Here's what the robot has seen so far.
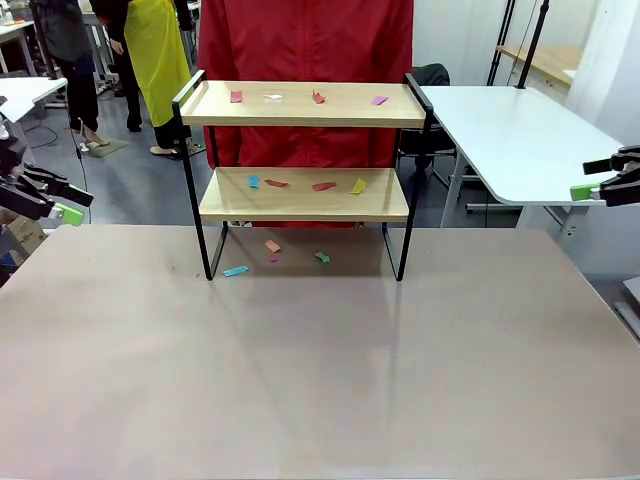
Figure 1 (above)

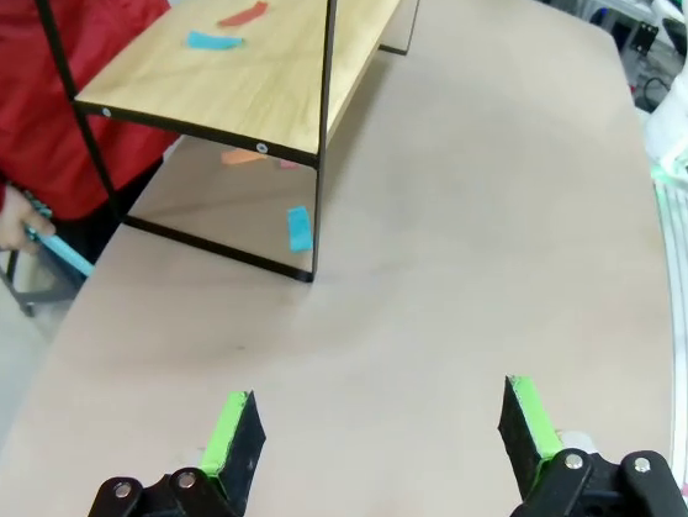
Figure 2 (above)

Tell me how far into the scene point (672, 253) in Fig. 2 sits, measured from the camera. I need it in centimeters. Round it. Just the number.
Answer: 65
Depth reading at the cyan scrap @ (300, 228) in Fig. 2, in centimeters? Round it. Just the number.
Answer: 43
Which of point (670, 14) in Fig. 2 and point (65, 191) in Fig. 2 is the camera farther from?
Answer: point (670, 14) in Fig. 2
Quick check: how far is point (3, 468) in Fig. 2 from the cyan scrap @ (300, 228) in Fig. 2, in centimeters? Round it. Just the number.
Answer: 36
